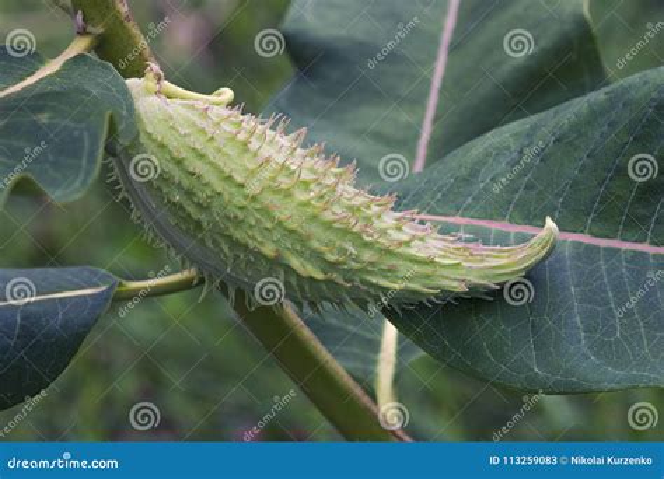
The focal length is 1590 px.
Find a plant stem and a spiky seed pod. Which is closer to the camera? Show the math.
Plant stem: pixel (315, 371), depth ≈ 37.7 cm
Spiky seed pod: pixel (292, 213), depth ≈ 32.2 cm
Depths: 32.2 < 37.7
Closer: spiky seed pod
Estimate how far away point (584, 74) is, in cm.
42.4
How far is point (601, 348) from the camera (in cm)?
33.9
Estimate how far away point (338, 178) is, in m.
0.327
